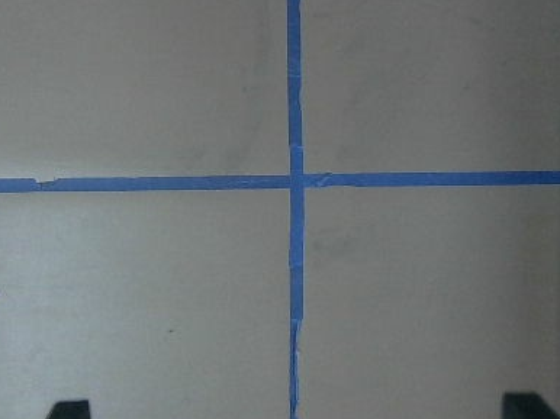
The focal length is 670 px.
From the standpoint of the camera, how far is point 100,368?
1.653 feet

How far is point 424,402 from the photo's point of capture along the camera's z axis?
52.0 centimetres

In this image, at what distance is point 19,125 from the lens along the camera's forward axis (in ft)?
1.573

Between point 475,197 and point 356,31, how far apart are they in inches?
5.90

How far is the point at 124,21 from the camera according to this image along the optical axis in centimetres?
47.4

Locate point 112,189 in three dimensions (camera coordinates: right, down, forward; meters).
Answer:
(-0.123, -0.015, 0.489)

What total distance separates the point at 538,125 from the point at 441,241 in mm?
110

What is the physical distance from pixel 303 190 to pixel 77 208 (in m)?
0.167

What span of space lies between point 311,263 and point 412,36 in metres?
0.181

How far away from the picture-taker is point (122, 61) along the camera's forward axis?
1.568ft

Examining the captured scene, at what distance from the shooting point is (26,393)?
0.503 meters

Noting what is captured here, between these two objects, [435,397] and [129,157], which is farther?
[435,397]

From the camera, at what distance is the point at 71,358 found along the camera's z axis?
0.502 metres

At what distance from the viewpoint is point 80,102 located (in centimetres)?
48.0

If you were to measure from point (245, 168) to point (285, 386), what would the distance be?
0.165 meters

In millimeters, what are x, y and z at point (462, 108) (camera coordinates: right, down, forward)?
(132, -74, 495)

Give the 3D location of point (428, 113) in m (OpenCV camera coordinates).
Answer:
(0.108, -0.070, 0.495)

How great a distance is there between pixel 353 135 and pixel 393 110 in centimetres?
3.4

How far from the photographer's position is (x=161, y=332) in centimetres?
50.3

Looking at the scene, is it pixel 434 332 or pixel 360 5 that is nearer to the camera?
pixel 360 5
